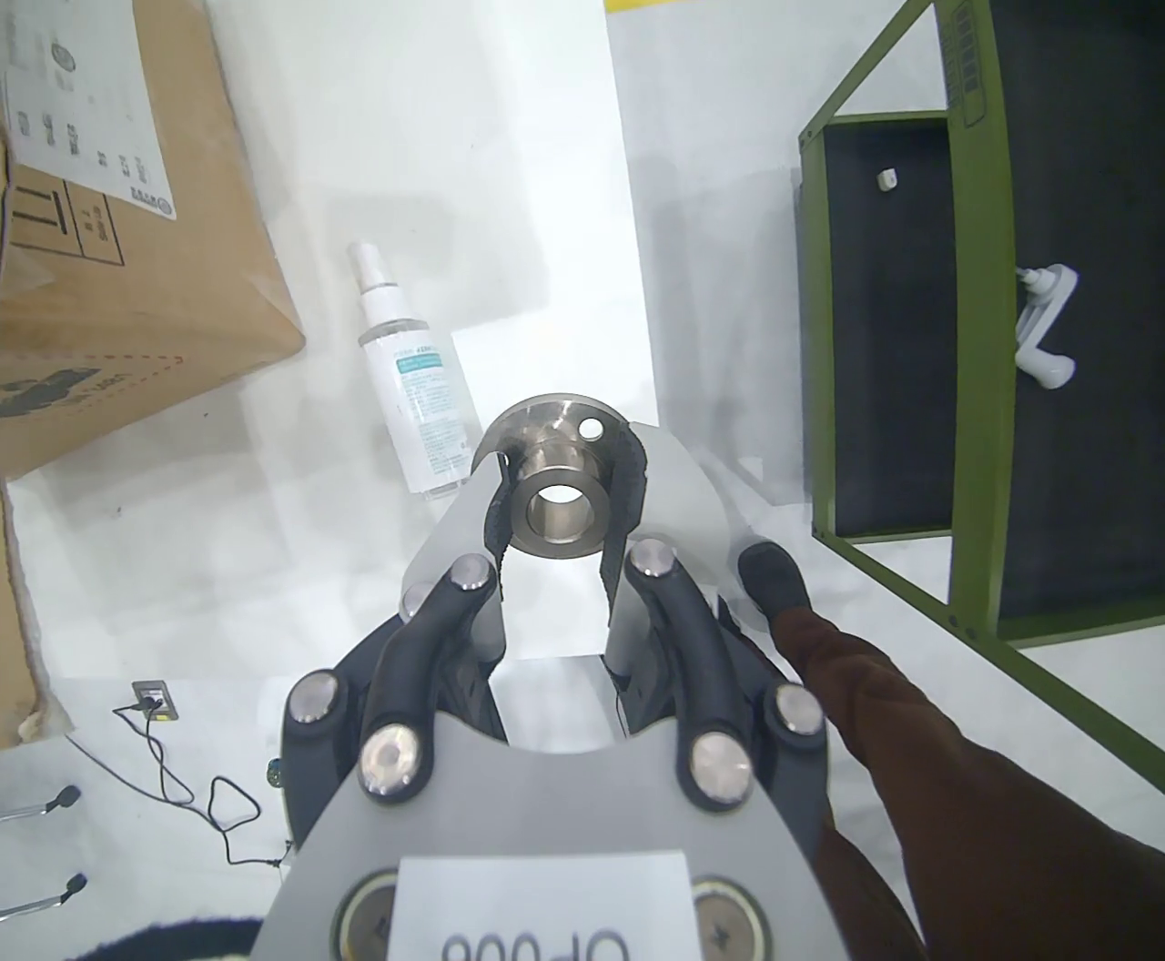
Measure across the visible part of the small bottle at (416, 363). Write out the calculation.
True span ≈ 3.8 cm
Edges: (372, 378), (441, 355)
Span in pixels = √((441 − 372)² + (378 − 355)²) = 73 px
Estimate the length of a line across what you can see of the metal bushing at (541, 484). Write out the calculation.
True span ≈ 4.9 cm
Edges: (531, 553), (556, 394)
Span in pixels = √((556 − 531)² + (553 − 394)²) = 161 px
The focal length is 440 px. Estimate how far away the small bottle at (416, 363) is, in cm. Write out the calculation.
Distance = focal length × true span / span in pixels = 440 × 3.8 / 73 = 22.9 cm
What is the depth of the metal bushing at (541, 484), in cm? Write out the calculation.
Distance = focal length × true span / span in pixels = 440 × 4.9 / 161 = 13.4 cm
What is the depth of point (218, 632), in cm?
31.4
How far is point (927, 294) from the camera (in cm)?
64.9
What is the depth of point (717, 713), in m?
0.063
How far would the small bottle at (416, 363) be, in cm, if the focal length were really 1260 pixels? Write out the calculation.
Distance = focal length × true span / span in pixels = 1260 × 3.8 / 73 = 65.6 cm
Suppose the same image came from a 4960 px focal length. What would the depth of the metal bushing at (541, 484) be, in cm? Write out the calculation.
Distance = focal length × true span / span in pixels = 4960 × 4.9 / 161 = 151.0 cm
